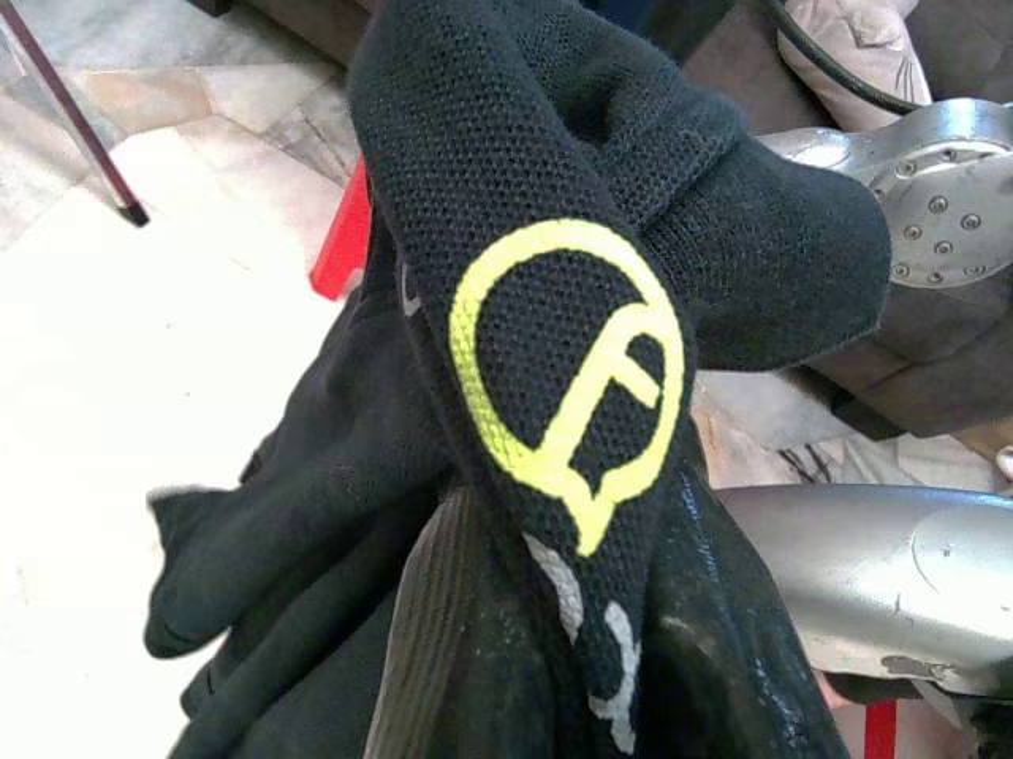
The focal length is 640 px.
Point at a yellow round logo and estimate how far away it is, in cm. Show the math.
Pixel: (543, 467)
Edges: (478, 259), (662, 461)
Span in the image = sqrt((662 - 478)^2 + (461 - 259)^2) = 273 px
Real span ≈ 2.6 cm
Distance = focal length * real span / span in the image = 640 * 2.6 / 273 = 6.1 cm
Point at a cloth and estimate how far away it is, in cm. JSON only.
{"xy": [863, 32], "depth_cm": 87.4}
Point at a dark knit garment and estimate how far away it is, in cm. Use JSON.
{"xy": [589, 236], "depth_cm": 6.0}
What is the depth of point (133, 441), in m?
0.791
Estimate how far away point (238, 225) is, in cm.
100.2
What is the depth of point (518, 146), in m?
0.061
